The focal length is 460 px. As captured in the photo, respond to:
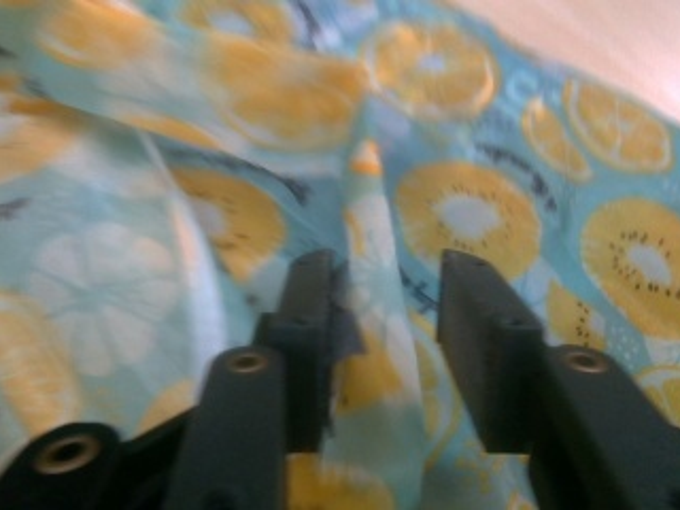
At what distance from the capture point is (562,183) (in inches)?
6.23

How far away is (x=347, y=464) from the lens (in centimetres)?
10.4

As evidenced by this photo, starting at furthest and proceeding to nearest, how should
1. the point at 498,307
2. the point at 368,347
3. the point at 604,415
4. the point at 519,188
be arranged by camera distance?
the point at 519,188 → the point at 368,347 → the point at 498,307 → the point at 604,415

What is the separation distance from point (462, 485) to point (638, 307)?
0.08m

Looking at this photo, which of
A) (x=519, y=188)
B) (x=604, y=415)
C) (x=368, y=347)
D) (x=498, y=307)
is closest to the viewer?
(x=604, y=415)

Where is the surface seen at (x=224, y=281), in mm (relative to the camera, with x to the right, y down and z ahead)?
(-33, 8, 132)

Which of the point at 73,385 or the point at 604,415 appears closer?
the point at 604,415

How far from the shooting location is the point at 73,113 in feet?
0.53

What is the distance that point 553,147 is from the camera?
16.3 cm

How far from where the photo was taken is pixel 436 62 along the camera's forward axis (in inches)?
6.89

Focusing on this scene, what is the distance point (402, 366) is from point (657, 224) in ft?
0.37

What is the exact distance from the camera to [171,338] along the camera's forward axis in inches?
4.96

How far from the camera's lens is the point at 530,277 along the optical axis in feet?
0.48

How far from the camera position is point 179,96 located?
0.16 meters

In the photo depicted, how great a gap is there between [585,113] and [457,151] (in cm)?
5.5

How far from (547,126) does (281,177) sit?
0.10 m

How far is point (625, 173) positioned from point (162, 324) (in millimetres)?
163

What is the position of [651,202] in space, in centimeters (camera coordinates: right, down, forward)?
(10.9, -1.8, 16.0)

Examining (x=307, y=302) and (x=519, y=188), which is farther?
(x=519, y=188)

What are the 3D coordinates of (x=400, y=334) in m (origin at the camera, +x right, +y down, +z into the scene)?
(0.014, 0.019, 0.110)

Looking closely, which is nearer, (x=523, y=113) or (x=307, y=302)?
(x=307, y=302)

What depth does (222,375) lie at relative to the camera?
66mm

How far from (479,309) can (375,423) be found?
4.2 cm
